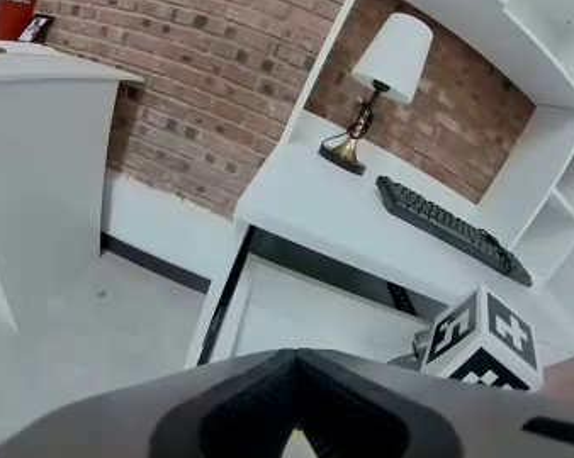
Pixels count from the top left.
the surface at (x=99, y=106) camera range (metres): 0.62
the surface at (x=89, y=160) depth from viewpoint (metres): 0.68
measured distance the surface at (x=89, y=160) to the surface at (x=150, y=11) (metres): 0.53
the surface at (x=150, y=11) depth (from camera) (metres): 0.63
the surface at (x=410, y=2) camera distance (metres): 0.54
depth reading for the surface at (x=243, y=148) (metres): 0.85
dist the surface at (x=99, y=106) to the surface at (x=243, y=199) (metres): 0.73
